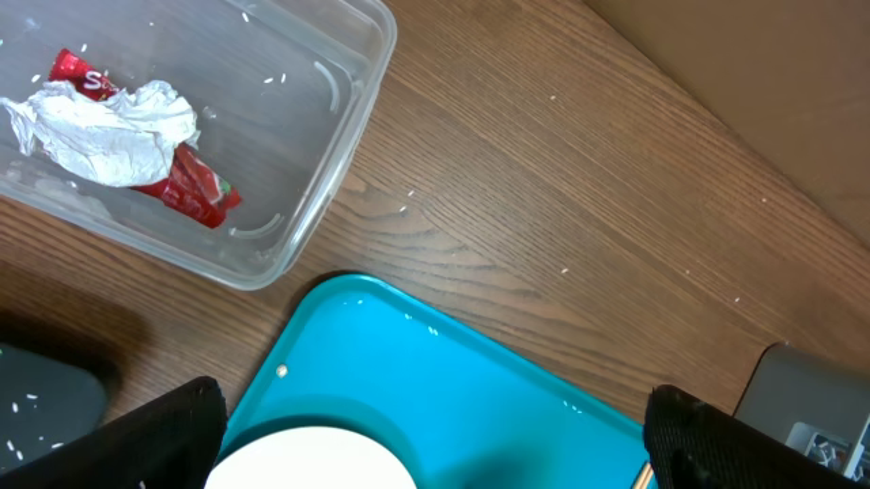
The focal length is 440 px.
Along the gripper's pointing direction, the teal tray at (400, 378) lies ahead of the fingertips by 214 mm.
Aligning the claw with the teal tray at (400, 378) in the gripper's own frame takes 30 mm to the left and 191 mm down.
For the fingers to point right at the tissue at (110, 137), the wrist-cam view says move up.
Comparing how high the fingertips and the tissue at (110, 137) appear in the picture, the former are lower.
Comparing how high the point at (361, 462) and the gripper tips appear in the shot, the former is lower.
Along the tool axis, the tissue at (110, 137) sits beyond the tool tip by 193 mm.
